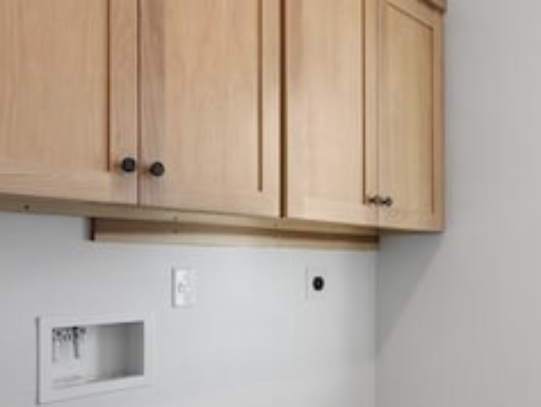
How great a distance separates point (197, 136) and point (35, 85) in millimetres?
390

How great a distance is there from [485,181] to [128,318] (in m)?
1.37

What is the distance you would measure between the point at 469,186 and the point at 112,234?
134 centimetres

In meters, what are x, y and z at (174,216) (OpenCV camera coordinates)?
(-0.25, 0.04, 1.69)

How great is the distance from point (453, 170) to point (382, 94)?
48 cm

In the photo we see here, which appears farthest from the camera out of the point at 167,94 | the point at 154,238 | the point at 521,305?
the point at 521,305

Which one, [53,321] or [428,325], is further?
[428,325]

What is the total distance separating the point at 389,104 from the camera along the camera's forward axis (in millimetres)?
2157

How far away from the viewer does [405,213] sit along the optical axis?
2.18 m

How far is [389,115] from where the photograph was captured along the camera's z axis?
2.15 meters

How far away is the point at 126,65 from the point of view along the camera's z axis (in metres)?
1.38

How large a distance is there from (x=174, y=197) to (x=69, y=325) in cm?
49

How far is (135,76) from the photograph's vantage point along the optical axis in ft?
4.60

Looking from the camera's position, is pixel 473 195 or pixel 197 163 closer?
pixel 197 163

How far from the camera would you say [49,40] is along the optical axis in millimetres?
1273

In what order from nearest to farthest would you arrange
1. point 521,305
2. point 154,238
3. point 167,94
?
point 167,94 < point 154,238 < point 521,305

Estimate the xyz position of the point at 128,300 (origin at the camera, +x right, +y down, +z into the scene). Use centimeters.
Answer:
(-39, 28, 176)

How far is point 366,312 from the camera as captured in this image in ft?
8.38

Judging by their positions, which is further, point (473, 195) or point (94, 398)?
point (473, 195)

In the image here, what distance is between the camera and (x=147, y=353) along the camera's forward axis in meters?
1.78

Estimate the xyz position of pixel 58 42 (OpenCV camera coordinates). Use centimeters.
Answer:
(-41, -31, 129)

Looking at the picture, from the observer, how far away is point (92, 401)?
1651 millimetres

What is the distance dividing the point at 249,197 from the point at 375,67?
77cm
